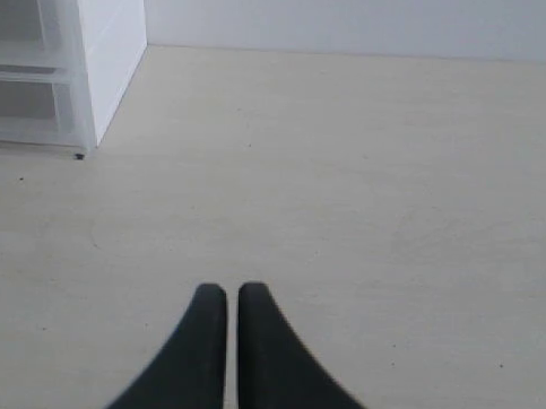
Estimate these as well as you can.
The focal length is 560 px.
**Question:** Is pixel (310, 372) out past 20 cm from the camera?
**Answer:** No.

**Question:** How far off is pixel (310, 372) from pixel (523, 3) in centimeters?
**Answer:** ~65.6 cm.

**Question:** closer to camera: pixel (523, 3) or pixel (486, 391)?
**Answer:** Pixel (486, 391).

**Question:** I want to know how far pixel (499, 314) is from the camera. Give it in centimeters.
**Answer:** ~36.2 cm.

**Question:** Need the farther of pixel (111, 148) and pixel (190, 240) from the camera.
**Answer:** Pixel (111, 148).

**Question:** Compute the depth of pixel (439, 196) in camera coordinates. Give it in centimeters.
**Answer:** ~45.7 cm.

